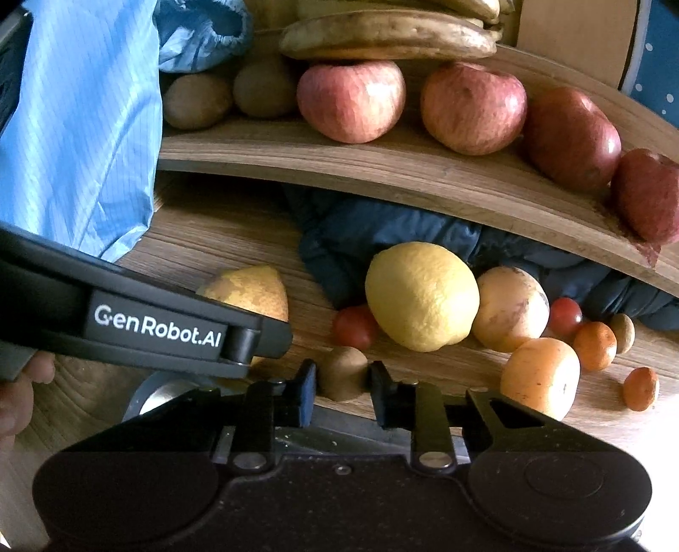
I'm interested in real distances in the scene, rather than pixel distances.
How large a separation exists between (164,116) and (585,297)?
1.115 ft

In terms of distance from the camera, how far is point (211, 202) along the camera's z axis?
26.1cm

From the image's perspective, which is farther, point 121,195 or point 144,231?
point 144,231

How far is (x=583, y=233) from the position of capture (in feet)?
0.451

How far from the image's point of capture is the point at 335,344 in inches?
7.11

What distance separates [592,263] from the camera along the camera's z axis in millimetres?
158

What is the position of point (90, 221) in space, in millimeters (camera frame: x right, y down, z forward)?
(-189, -54, 177)

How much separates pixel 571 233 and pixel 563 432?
125 millimetres

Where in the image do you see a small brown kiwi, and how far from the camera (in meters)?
(343, 372), 0.134 meters

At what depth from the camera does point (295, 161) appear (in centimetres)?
17.5

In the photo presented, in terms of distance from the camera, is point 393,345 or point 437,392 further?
point 393,345

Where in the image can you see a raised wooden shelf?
(382, 168)

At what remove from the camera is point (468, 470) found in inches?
2.03

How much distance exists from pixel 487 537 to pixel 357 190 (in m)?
0.167

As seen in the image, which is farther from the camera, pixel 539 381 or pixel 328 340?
pixel 328 340

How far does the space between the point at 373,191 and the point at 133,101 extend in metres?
0.178

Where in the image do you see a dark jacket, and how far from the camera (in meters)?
[343,237], 0.186 meters

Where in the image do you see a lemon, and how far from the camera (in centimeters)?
(422, 294), 14.6 centimeters

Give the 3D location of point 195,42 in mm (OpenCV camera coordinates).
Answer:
(-110, -185, 161)

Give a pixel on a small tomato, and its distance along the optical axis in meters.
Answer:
(354,327), 0.168 meters

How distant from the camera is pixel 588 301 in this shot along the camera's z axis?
170 millimetres

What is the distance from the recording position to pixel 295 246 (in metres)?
0.224
